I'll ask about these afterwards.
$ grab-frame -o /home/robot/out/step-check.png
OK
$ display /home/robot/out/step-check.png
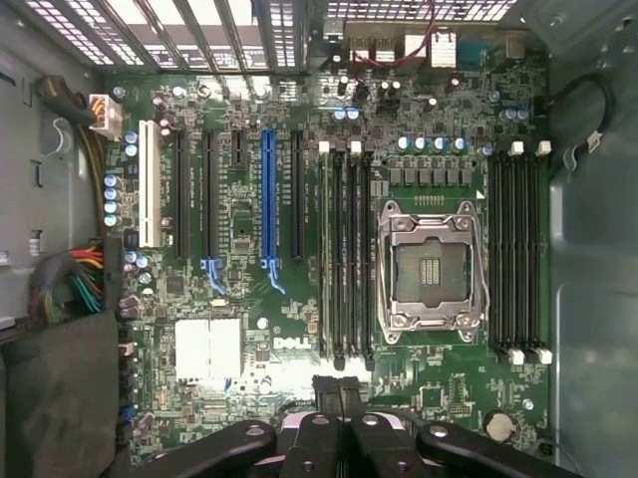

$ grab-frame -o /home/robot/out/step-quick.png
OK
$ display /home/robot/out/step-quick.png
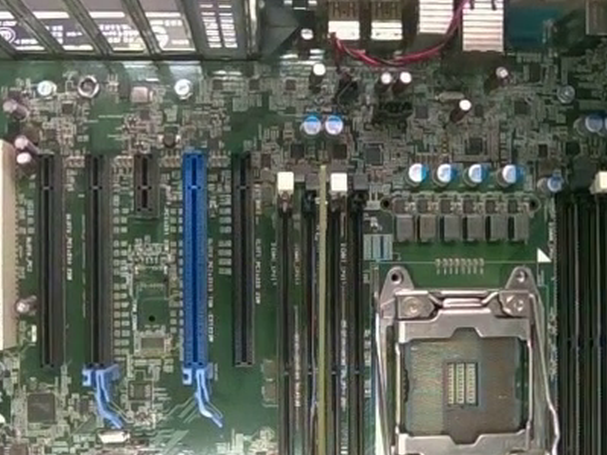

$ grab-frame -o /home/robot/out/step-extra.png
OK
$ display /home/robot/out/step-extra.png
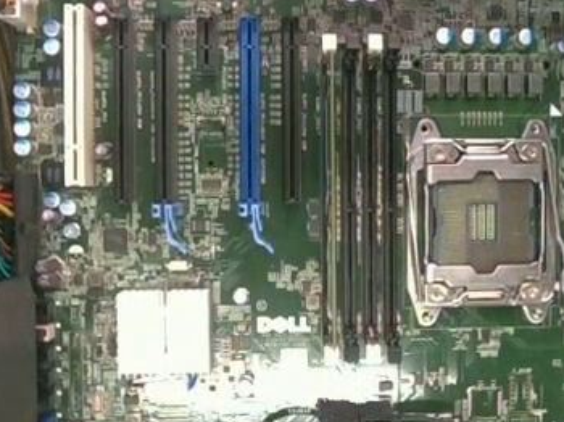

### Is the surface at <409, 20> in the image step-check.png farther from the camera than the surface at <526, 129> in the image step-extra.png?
No.

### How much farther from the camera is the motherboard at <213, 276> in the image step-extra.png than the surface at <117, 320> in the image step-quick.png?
6.5 cm.

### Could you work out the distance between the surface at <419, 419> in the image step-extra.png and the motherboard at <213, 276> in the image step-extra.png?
~12.7 cm.

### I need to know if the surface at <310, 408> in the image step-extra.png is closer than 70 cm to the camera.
Yes.

